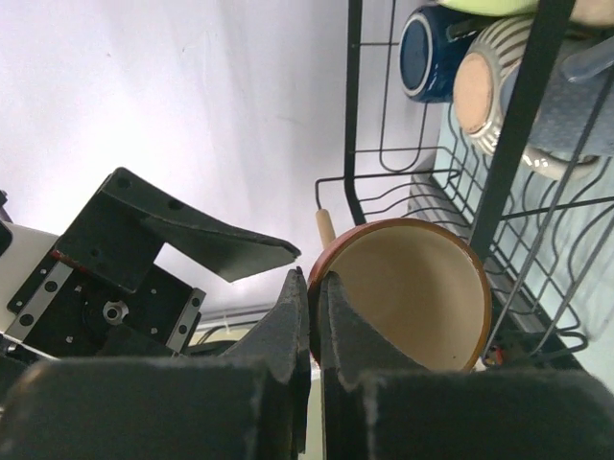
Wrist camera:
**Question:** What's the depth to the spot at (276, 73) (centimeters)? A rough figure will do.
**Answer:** 60 cm.

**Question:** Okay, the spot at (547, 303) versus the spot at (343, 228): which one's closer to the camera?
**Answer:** The spot at (547, 303), I think.

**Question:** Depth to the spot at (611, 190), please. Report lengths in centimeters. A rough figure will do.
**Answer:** It's roughly 30 cm from the lens.

